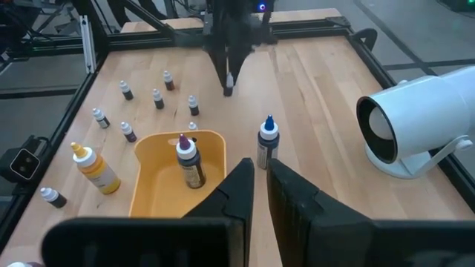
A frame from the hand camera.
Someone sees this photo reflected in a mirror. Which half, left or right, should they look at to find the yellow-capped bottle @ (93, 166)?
Right.
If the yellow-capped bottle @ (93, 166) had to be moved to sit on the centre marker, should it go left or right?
Right.
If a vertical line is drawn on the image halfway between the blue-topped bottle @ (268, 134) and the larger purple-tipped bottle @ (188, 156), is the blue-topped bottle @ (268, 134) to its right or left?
Right.
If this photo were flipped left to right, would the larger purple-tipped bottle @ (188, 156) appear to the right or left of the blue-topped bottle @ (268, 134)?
Right.
